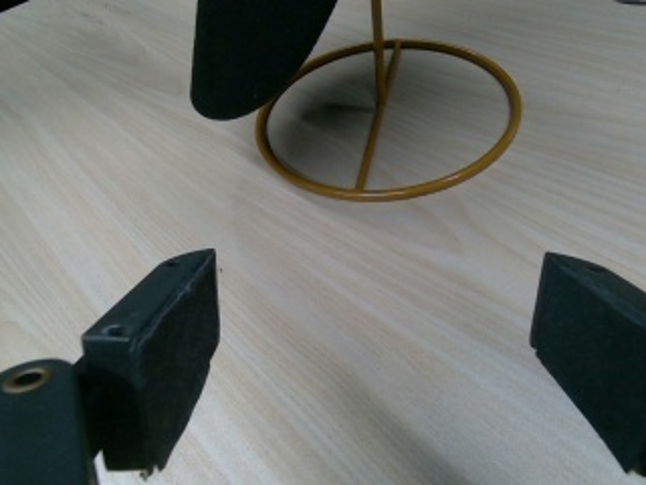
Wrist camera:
The camera is separated from the spot at pixel x=138, y=308 by 2.7 inches.
The spot at pixel x=35, y=73 has a depth from the camera of 15.4 inches.
From the viewpoint of this photo, the spot at pixel x=546, y=180 is 8.4 inches away.
Checking the spot at pixel x=140, y=302 against the spot at pixel x=37, y=261, the one with less depth is the spot at pixel x=140, y=302.
In this image, the depth of the spot at pixel x=67, y=338 is roughly 8.0 inches.
The spot at pixel x=507, y=211 appears at a camera distance of 8.1 inches.
The 3D distance between the spot at pixel x=546, y=180 and the spot at pixel x=37, y=261 comes to 10.6 inches.
The straight-line distance between the spot at pixel x=35, y=73 and the spot at pixel x=138, y=308 is 16.7 inches.
